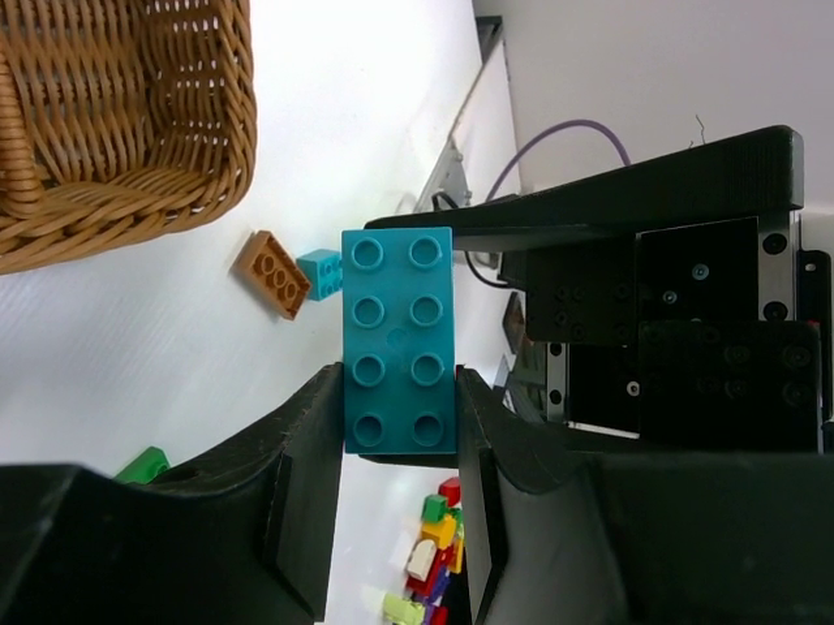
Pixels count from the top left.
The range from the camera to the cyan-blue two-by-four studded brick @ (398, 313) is 14.2 cm.
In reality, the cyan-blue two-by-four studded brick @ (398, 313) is 3.0 cm wide.
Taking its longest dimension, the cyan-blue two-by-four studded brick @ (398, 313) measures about 6.2 cm.
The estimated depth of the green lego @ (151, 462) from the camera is 27.9 cm.
